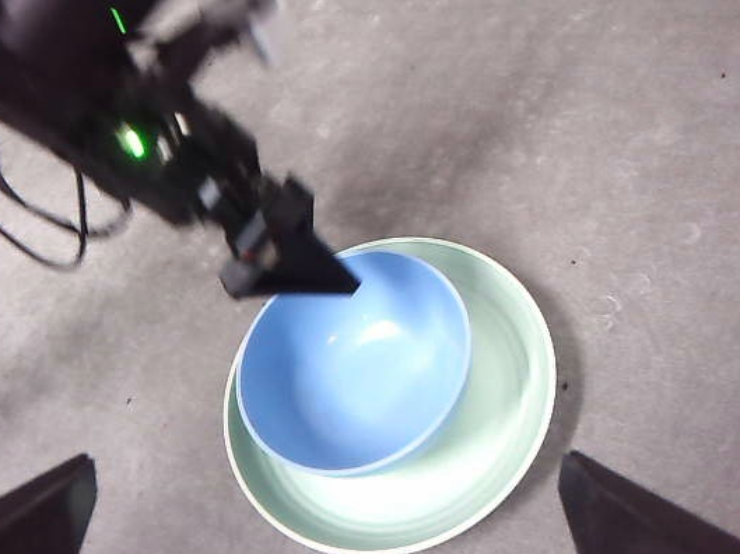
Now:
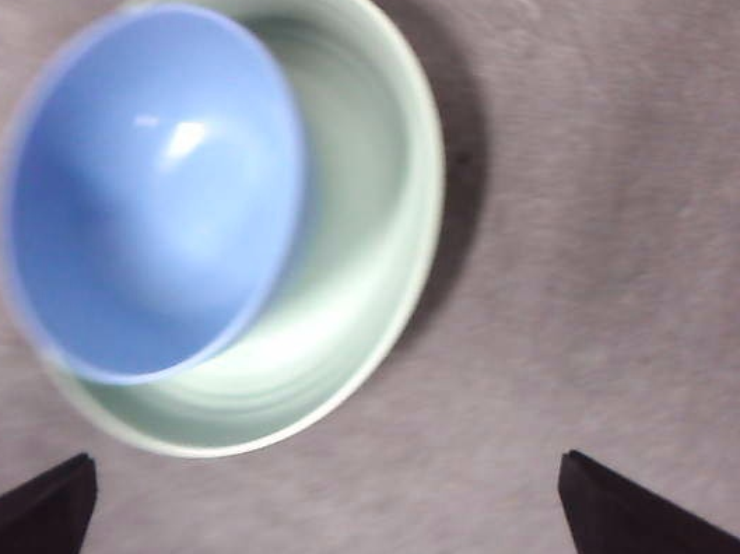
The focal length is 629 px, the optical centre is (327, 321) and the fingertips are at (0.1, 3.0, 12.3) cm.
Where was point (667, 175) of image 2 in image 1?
[709, 422]
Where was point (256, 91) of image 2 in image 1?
[443, 316]
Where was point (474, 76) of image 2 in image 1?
[576, 336]
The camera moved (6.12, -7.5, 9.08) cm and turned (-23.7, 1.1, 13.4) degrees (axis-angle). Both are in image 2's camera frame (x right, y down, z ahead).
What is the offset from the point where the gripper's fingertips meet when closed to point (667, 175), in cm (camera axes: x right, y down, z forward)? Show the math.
Same point in image 1: (709, 422)
Lens distortion: small
Corrected for the turn = (709, 422) rotated by (23.7, -1.1, -13.4) degrees = (693, 65)
Disparity in y = 65 − 175 = -110 px
Pixels from centre = 65 − 321 = -256 px
Depth = (focal length × move down − pixels from centre × move ahead) ÷ disparity = (629 × (-7.5) − (-256) × 9.08) ÷ (-110) = (-4717.5 − (-2324.48)) ÷ (-110) = -2393.02 ÷ (-110) = 21.8 cm
Right of the camera = (x − centre x) × depth ÷ focal length = (667 − 327) × 21.8 ÷ 629 = 11.8 cm
Down from the camera = (y − centre y) × depth ÷ focal length = (175 − 321) × 21.8 ÷ 629 = -5.1 cm
Offset = (right, down, depth) − fingertips = (11.8, -5.1, 21.8) − (0.1, 3.0, 12.3) = (11.7, -8.1, 9.5) cm
Between the fingers? no
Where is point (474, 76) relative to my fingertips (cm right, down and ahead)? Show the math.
Same point in image 1: (576, 336)
Lens distortion: small
Corrected for the turn = (576, 336) rotated by (23.7, -1.1, -13.4) degrees = (550, 1)
Disparity in x = 550 − 474 = 76 px
Pixels from centre = 550 − 327 = 223 px
Depth = (focal length × move right − pixels from centre × move ahead) ÷ disparity = (629 × 6.12 − 223 × 9.08) ÷ 76 = (3849.48 − 2024.84) ÷ 76 = 1824.64 ÷ 76 = 24.0 cm
Right of the camera = (x − centre x) × depth ÷ focal length = (474 − 327) × 24.0 ÷ 629 = 5.6 cm
Down from the camera = (y − centre y) × depth ÷ focal length = (76 − 321) × 24.0 ÷ 629 = -9.3 cm
Offset = (right, down, depth) − fingertips = (5.6, -9.3, 24.0) − (0.1, 3.0, 12.3) = (5.5, -12.3, 11.7) cm
Between the fingers? no
